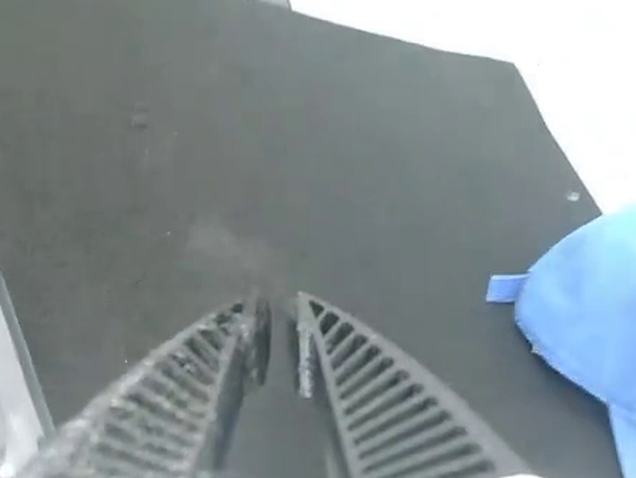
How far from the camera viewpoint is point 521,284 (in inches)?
16.18

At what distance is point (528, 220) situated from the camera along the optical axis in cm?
46.0

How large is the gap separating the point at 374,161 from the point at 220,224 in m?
0.130

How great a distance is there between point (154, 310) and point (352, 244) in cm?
12.5

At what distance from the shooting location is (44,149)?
33.5cm

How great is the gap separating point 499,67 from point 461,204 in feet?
0.660

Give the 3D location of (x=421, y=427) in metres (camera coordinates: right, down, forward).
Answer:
(0.015, 0.026, 0.093)

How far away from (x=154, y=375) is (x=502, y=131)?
462mm

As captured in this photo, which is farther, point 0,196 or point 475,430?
point 0,196

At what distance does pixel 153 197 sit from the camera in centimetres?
34.4

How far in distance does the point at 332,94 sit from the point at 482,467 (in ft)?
1.295

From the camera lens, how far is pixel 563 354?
15.03 inches

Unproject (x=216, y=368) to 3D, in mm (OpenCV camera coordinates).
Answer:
(-16, 21, 105)

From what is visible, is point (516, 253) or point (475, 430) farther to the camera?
point (516, 253)

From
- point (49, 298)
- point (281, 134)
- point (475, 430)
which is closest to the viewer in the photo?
point (475, 430)

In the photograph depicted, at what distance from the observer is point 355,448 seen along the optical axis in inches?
3.59

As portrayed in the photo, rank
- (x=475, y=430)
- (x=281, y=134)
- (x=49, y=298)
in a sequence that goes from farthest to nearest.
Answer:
(x=281, y=134)
(x=49, y=298)
(x=475, y=430)

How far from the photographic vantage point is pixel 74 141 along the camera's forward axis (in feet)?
1.132

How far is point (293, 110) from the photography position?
16.98 inches

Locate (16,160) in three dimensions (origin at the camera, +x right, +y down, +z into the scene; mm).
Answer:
(-151, -39, 325)

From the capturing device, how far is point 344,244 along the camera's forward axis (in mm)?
377

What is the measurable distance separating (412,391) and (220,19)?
0.411 m
